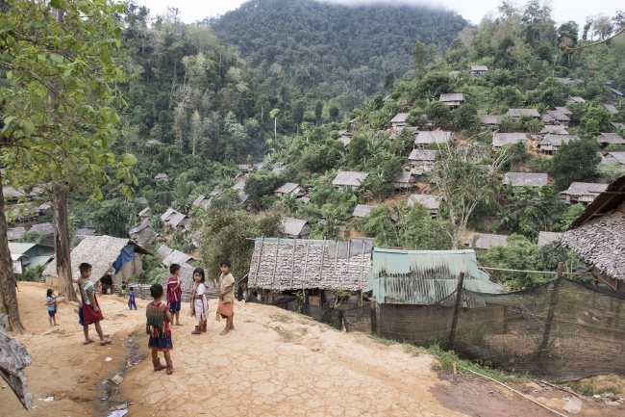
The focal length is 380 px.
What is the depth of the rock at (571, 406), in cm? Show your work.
Edge pixels: (578, 398), (568, 412)
Actual span ≈ 22.2 cm
Span in pixels = sqrt((578 - 568)^2 + (412 - 398)^2) = 17 px
Depth = focal length * actual span / span in pixels = 380 * 22.2 / 17 = 496.2 cm
